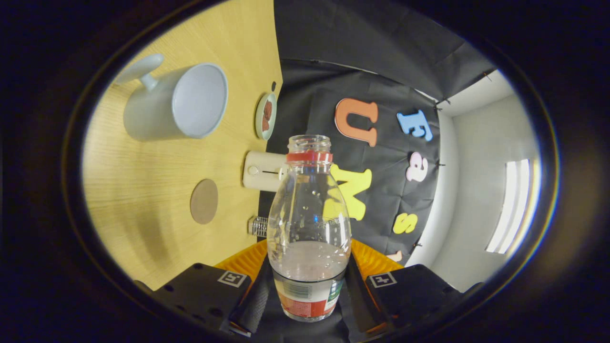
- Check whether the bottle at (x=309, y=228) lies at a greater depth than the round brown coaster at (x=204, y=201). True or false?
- false
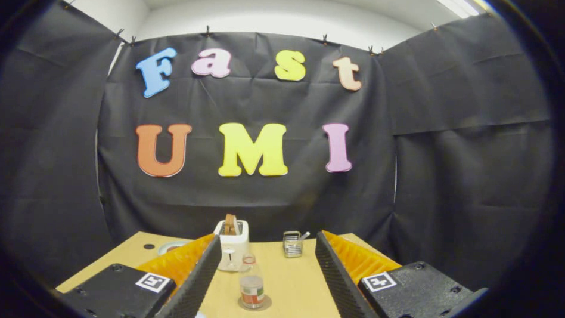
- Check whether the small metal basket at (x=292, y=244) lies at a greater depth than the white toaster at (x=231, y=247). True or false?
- true
